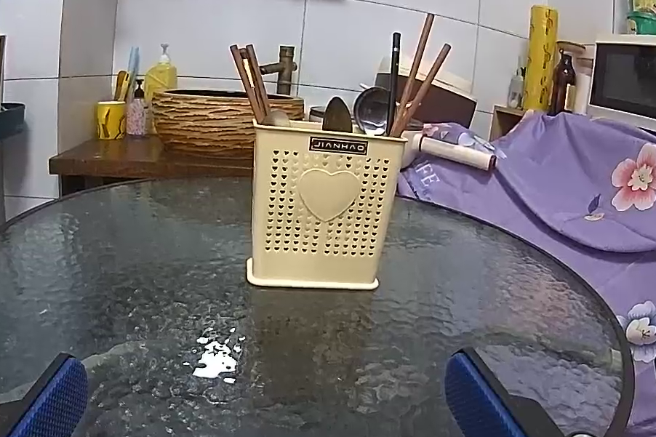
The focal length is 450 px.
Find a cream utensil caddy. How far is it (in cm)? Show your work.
Location: (318, 205)
Opposite edges: (253, 201), (391, 210)
Apparent size = sqrt((391 - 253)^2 + (210 - 201)^2) = 138 px
Physical size ≈ 13.2 cm
Distance = focal length * physical size / apparent size = 450 * 13.2 / 138 = 43.0 cm
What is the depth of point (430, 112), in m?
1.128
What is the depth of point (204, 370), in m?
0.304
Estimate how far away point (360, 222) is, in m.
0.419
